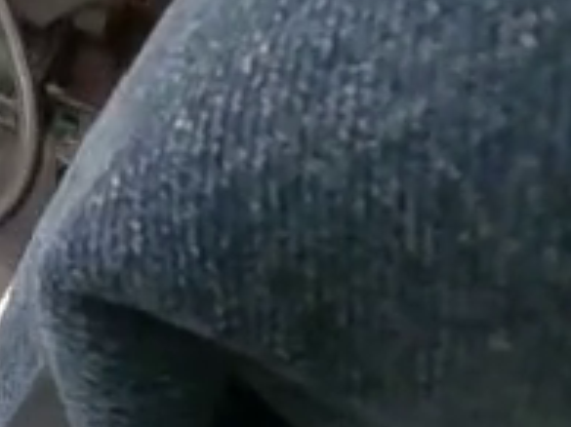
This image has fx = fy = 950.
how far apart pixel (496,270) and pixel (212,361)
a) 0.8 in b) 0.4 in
a
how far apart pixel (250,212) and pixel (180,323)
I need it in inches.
0.4 in
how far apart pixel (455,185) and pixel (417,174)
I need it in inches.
0.1 in
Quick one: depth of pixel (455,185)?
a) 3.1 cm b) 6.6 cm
b
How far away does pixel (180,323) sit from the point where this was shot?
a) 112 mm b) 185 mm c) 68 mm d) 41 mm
c
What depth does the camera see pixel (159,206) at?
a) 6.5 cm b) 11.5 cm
a
